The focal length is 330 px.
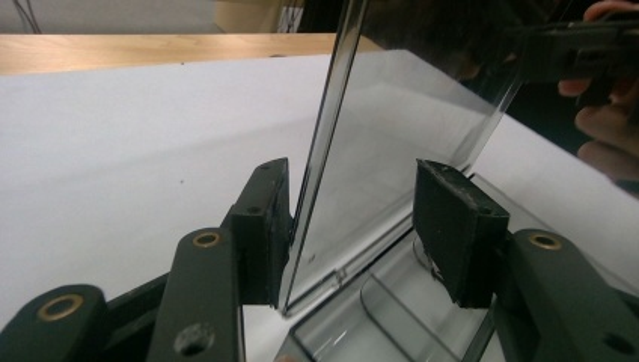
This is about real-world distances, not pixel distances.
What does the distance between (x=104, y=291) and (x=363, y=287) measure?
0.13 metres

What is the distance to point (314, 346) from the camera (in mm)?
156

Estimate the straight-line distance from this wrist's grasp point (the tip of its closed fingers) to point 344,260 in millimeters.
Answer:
46

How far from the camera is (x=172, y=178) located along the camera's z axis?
203mm

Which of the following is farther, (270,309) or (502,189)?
(502,189)

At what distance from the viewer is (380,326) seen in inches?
6.82

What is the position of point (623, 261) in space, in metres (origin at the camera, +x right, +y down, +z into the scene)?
(0.276, 0.073, 0.296)

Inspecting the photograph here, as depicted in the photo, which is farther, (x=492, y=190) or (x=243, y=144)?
(x=492, y=190)

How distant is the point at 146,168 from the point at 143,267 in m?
0.07

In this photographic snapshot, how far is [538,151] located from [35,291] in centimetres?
50.2

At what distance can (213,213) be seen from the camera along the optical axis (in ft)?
0.64

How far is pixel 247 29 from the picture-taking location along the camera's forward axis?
1.39m

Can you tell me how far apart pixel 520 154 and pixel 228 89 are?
0.35 metres

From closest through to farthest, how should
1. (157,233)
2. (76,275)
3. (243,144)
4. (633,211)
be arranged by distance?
(76,275) → (157,233) → (243,144) → (633,211)

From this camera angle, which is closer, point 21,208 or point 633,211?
point 21,208

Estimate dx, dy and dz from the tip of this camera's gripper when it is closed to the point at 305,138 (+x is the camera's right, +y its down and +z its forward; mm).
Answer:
(-22, -39, 168)

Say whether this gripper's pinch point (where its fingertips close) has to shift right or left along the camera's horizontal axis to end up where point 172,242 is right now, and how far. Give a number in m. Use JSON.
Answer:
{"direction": "left", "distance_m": 0.088}

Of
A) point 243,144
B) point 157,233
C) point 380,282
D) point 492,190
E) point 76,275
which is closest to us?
point 76,275

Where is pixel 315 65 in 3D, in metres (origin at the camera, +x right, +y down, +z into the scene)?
(-0.005, -0.139, 0.394)

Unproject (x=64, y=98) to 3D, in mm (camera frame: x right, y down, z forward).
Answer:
(-176, -57, 223)

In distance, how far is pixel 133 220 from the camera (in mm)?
174

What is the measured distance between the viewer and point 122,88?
25.1cm

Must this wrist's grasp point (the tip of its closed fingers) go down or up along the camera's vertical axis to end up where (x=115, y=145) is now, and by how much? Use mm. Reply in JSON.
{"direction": "up", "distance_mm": 25}

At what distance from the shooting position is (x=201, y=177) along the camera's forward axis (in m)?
0.21

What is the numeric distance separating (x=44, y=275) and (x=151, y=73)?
191 mm

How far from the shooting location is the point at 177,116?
9.73 inches

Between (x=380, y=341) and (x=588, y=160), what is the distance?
0.647ft
